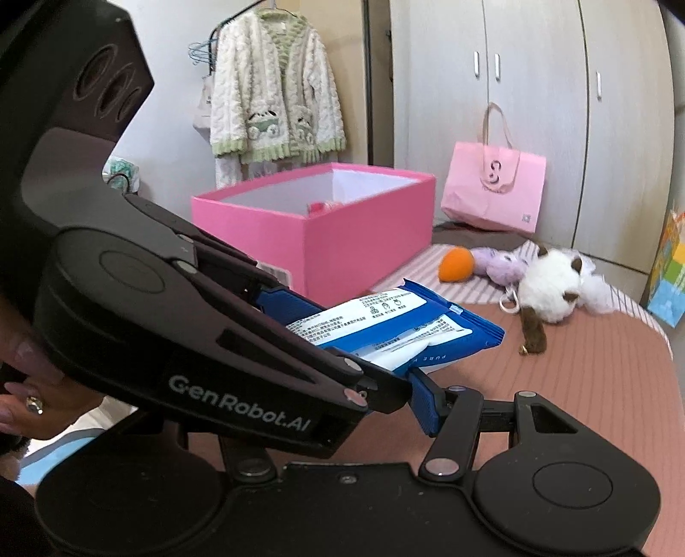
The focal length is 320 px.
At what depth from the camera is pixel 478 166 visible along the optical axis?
888 millimetres

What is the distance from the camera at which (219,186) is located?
1.078m

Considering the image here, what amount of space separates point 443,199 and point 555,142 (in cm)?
44.8

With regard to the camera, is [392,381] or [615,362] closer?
[392,381]

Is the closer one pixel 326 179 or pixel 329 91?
pixel 326 179

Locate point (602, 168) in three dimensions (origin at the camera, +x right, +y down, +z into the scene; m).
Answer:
(0.828, -0.436, 0.716)

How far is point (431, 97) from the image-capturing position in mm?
925

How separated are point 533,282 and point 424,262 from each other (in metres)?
0.169

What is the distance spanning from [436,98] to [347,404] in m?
1.160

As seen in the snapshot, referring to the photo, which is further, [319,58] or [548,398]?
[319,58]

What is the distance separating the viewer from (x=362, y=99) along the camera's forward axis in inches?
45.29

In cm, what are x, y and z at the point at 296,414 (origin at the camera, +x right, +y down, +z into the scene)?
(-1.2, 2.7, 7.3)

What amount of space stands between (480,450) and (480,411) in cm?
13.1

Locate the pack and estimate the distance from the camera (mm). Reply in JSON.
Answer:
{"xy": [398, 321], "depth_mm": 160}

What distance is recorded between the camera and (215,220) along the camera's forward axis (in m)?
0.328

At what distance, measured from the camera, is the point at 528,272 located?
0.311 metres

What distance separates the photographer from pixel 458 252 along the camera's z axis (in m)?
0.374

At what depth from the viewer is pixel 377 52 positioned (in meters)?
1.067
